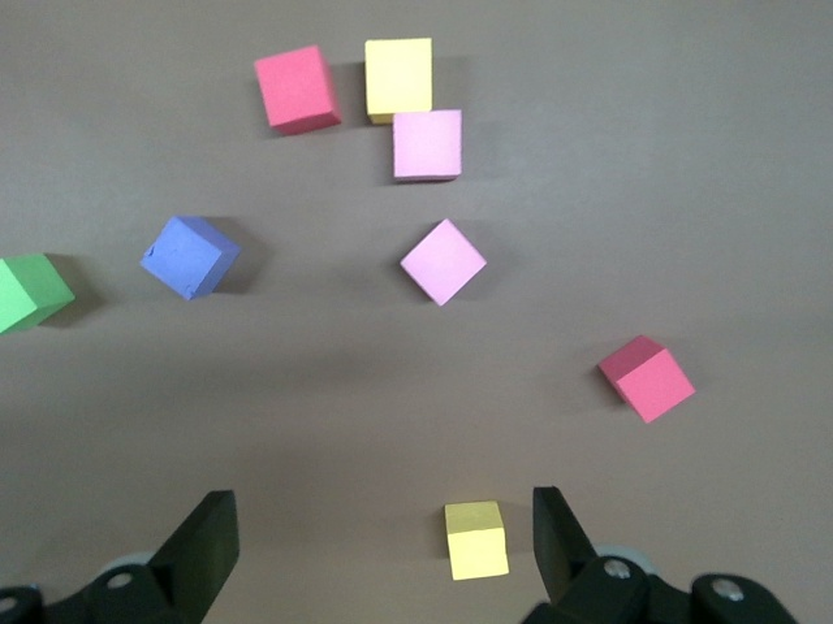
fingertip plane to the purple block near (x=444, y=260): 34.1 cm
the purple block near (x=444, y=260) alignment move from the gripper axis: right: 3.8 cm, up: 7.3 cm
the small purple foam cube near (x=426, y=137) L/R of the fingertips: right
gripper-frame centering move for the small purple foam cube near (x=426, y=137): right: 2.0 cm, up: 18.9 cm
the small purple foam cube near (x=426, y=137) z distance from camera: 47.4 cm
